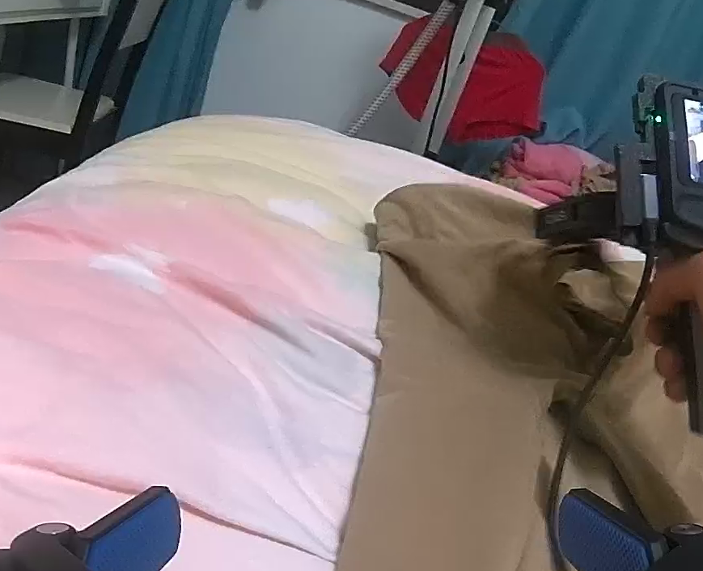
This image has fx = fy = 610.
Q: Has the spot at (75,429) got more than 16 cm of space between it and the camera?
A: Yes
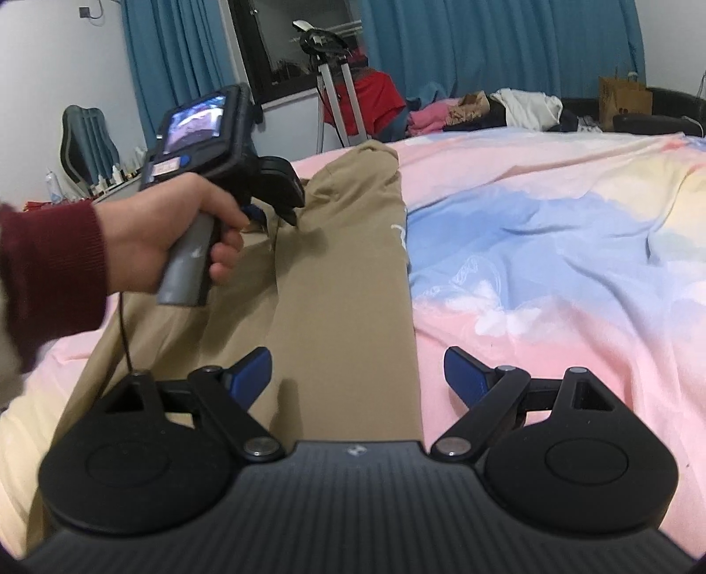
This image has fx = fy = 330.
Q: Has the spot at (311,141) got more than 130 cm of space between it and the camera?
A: Yes
